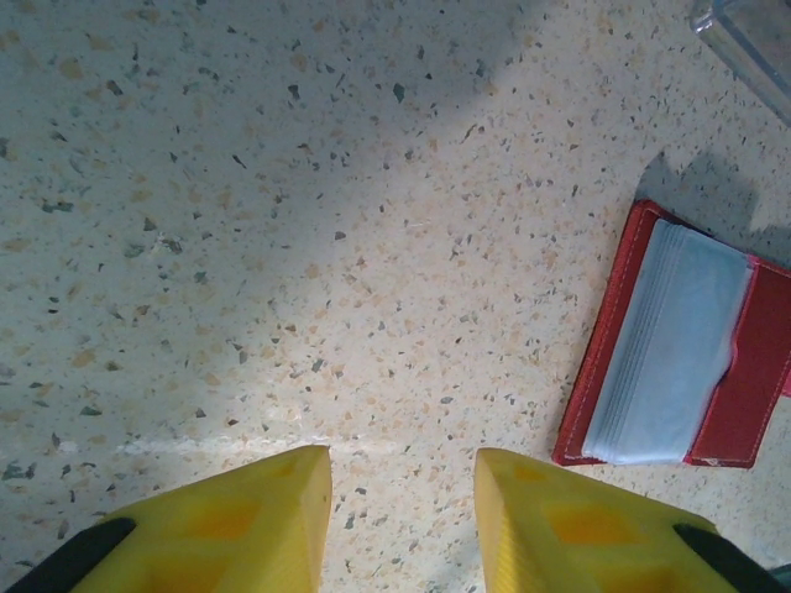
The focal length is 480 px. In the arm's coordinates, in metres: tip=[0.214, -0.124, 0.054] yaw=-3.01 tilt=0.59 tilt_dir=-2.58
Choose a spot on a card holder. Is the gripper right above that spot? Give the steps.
Card holder: at (742, 402)
Going straight down, the gripper lands at: (315, 387)
Error right in the image ≈ 0.220 m
Error up in the image ≈ -0.053 m
Image right, in the arm's axes = (cos(yaw), sin(yaw)) = (cos(-3.01), sin(-3.01)) = (-0.991, -0.131)
Image up, in the arm's axes = (-sin(yaw), cos(yaw)) = (0.131, -0.991)
Move = error right · image right + error up · image up = 0.220 · (-0.991, -0.131) + (-0.053) · (0.131, -0.991) = (-0.225, 0.024) m
Goal = tip + move = (0.214, -0.124) + (-0.225, 0.024) = (-0.011, -0.100) m
Length of the move = √((-0.225)² + 0.024²) = 0.226 m
Lined up (within 0.02 m)? 0.226 ≥ 0.02, so no
